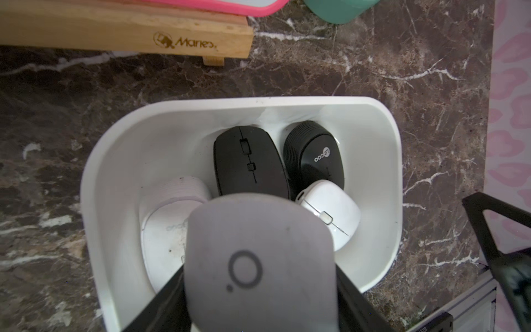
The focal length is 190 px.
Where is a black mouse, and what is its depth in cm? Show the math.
Pixel: (247, 164)
Edges: (214, 164), (281, 162)
Size in the image = √((281 − 214)² + (164 − 162)²) = 67 px
Physical size ≈ 5.5 cm
Depth = focal length × physical size / size in the image = 190 × 5.5 / 67 = 15.6 cm
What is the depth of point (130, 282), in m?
0.119
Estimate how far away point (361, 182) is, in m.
0.216
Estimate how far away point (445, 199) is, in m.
0.335
